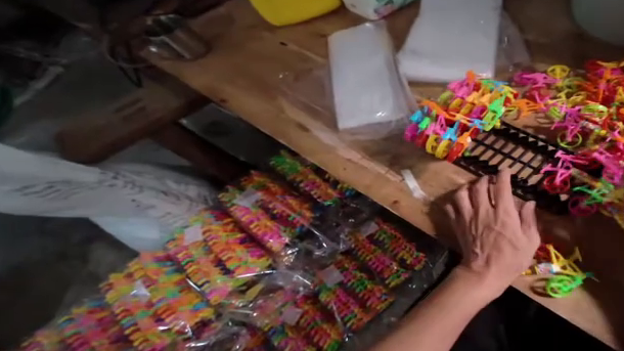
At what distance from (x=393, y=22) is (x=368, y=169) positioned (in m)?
0.364

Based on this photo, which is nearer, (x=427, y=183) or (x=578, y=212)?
(x=578, y=212)

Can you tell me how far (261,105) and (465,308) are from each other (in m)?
0.480

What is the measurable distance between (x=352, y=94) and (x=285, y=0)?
274mm

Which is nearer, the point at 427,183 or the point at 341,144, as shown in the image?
the point at 427,183

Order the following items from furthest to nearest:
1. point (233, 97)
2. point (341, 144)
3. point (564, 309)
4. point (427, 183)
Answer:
point (233, 97), point (341, 144), point (427, 183), point (564, 309)

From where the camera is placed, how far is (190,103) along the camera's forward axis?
0.760 metres

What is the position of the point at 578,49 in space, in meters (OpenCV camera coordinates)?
(0.398, -0.263, 0.405)

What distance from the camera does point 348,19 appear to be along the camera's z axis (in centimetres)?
63.2

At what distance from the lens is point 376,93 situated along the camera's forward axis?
485mm

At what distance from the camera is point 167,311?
81.6 cm

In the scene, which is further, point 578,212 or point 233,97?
point 233,97

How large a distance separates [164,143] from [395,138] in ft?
1.799

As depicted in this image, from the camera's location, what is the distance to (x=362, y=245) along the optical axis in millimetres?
874

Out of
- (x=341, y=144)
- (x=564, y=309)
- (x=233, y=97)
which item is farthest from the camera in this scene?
(x=233, y=97)

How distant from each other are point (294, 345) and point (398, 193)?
26.30 inches

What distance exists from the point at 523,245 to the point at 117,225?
3.432 ft

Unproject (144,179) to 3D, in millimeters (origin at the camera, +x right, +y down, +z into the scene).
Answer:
(-296, 8, 785)

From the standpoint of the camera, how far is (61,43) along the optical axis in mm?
1984

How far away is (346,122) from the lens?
0.493 m

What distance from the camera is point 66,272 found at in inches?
54.90

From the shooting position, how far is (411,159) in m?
0.425

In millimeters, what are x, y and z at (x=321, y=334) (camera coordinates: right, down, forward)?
(26, 492, 819)
